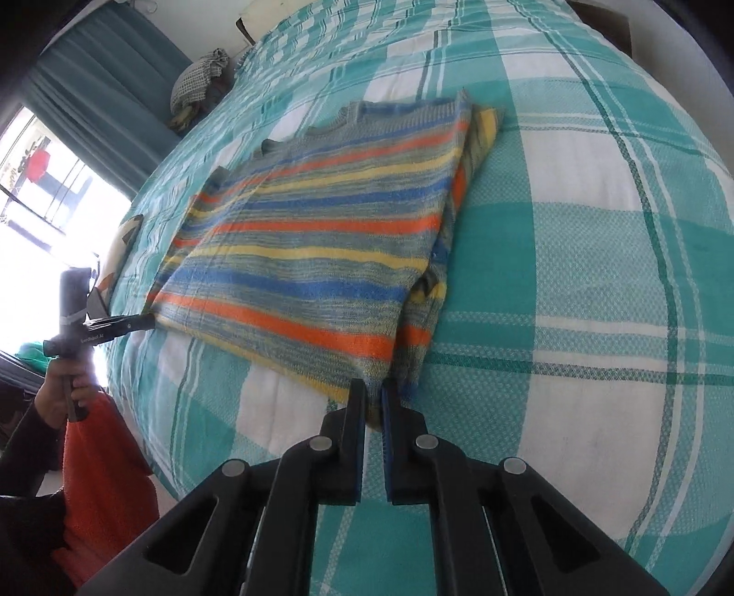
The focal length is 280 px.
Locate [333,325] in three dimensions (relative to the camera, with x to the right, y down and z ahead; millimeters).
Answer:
(-21, 5, 156)

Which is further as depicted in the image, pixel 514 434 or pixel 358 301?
pixel 358 301

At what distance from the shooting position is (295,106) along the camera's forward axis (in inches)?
14.04

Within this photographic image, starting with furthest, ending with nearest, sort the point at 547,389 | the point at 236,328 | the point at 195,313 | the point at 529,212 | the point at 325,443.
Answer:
1. the point at 195,313
2. the point at 236,328
3. the point at 529,212
4. the point at 547,389
5. the point at 325,443

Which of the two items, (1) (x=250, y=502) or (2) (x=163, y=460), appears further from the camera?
(2) (x=163, y=460)

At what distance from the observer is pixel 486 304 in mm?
133

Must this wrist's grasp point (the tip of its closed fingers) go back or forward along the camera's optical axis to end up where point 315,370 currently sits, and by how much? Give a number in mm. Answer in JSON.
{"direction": "forward", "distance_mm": 25}

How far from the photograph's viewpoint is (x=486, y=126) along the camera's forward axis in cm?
15.7

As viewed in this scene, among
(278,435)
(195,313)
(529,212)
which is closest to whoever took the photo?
(529,212)

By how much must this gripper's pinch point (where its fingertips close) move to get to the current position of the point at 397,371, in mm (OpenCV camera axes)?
(12, -9, 9)

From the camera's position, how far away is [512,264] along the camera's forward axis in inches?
5.22

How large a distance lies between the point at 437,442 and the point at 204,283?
25.2 centimetres

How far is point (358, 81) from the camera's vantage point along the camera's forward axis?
0.976 ft

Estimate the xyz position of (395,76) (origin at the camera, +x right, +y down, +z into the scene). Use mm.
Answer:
(31, -304, 263)

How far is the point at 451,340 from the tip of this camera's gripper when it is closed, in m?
0.046

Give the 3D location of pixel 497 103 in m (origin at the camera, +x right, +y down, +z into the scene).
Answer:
(0.108, -0.181, 0.173)

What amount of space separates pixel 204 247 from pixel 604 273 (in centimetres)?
34.4

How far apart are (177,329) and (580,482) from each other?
34.8 cm

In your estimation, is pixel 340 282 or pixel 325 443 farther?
pixel 340 282

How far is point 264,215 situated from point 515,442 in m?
0.255

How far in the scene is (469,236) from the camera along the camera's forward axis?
0.150m

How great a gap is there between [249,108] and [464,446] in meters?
0.838

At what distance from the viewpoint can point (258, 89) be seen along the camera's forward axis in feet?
2.308

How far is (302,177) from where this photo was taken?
24.0 centimetres

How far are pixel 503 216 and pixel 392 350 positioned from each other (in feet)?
0.327

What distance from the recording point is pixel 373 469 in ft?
0.418

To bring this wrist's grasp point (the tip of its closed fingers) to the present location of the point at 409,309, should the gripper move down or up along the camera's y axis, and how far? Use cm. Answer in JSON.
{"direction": "up", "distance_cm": 4.0}
